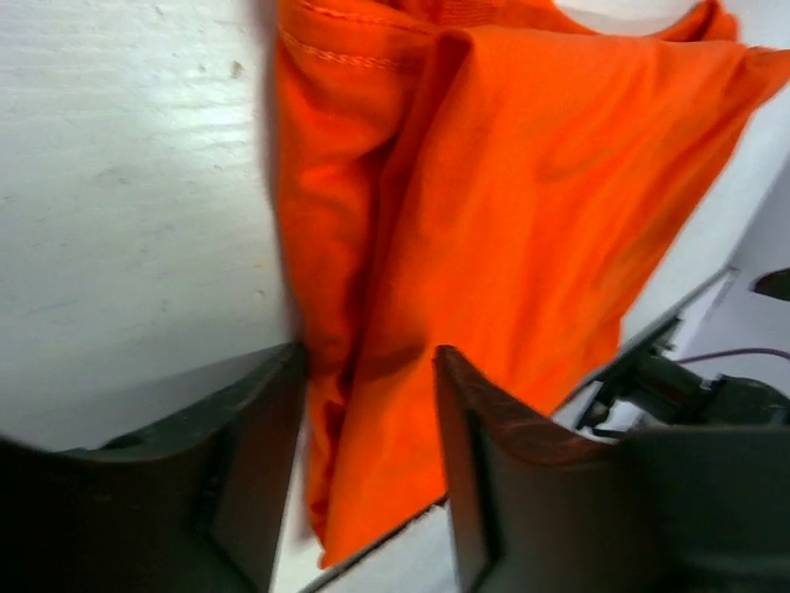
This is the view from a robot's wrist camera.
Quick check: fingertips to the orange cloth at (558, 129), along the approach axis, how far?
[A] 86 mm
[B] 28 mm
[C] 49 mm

C

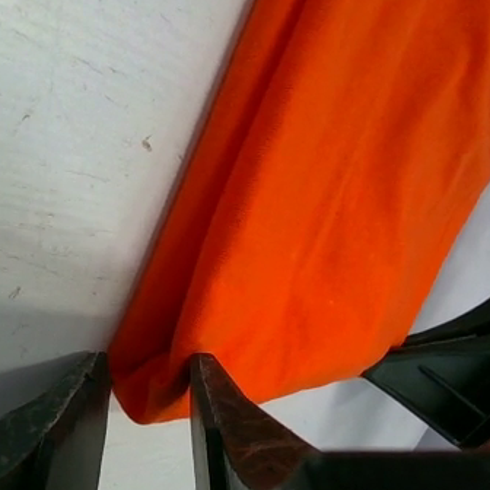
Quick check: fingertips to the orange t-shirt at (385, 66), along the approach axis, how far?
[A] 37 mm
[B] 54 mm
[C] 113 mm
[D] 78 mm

D

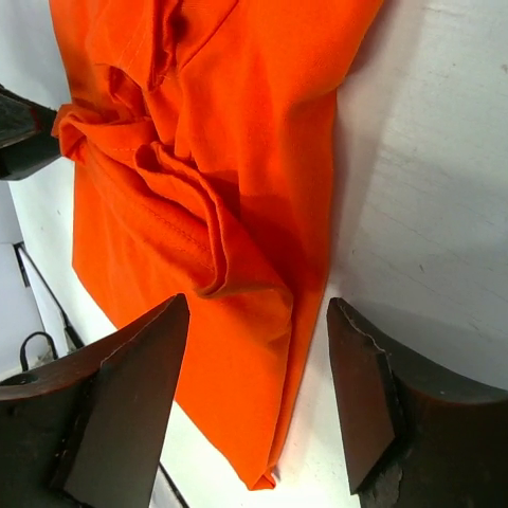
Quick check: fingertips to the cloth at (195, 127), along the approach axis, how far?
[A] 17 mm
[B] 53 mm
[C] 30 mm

B

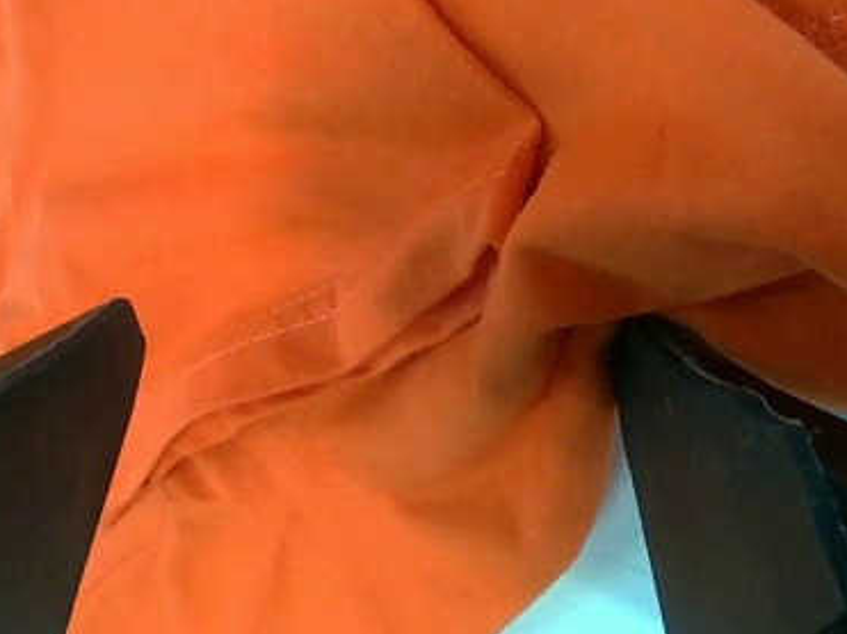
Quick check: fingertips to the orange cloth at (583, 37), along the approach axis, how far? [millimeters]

17 mm

